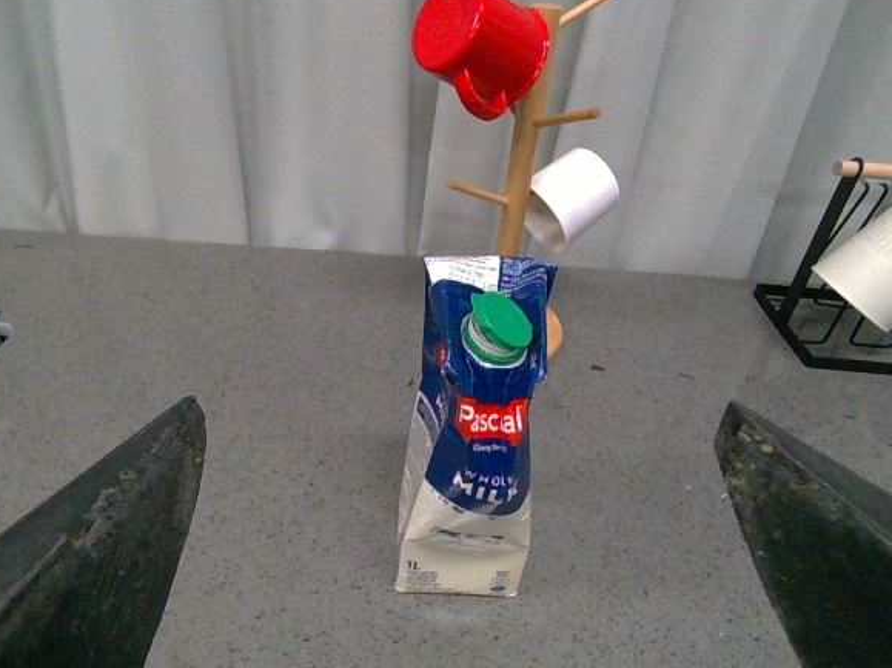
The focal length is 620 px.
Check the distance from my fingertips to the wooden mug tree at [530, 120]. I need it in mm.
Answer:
around 417 mm
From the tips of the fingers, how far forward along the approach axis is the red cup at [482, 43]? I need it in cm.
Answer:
around 34.8 cm
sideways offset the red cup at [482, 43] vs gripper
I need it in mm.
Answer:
right 45 mm
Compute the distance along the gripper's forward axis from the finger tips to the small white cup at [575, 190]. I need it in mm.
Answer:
around 414 mm
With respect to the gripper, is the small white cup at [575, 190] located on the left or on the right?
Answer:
right
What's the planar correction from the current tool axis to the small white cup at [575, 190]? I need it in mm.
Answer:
right 138 mm and down 103 mm
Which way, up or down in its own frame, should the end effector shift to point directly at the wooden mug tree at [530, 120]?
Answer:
down
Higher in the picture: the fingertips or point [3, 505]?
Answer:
the fingertips
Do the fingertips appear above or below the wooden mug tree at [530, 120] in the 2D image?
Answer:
below
